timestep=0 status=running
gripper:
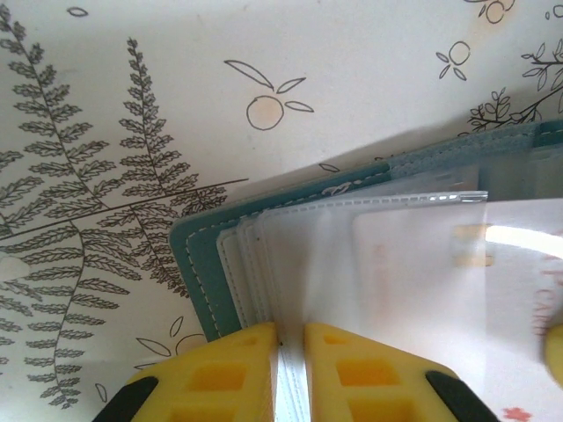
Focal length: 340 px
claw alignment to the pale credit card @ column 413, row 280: 0.033 m right; 0.014 m up
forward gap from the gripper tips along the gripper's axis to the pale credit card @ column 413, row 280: 0.006 m
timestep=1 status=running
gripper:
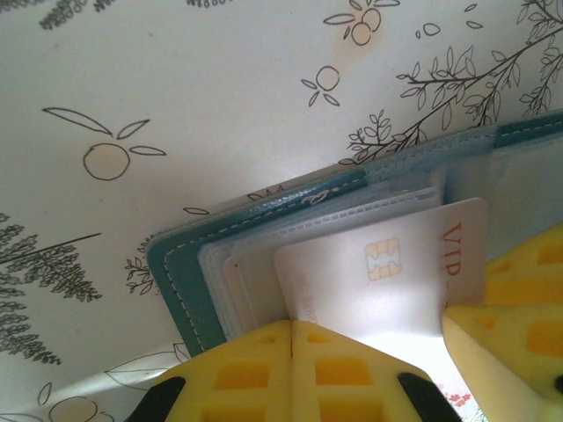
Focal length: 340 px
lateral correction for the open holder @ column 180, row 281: left
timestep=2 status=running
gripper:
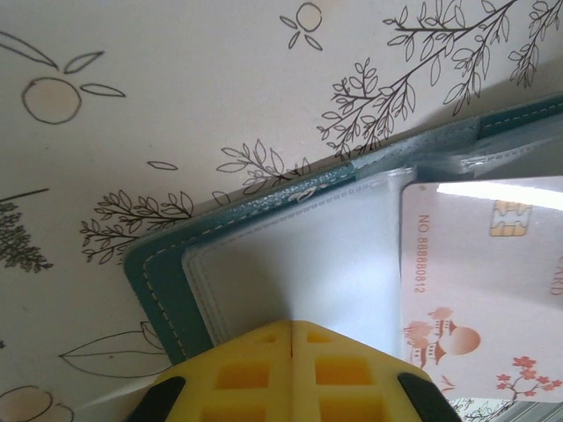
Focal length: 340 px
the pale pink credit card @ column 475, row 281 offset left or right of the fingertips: 0.053 m right
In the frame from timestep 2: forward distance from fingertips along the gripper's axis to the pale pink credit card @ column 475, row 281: 0.011 m
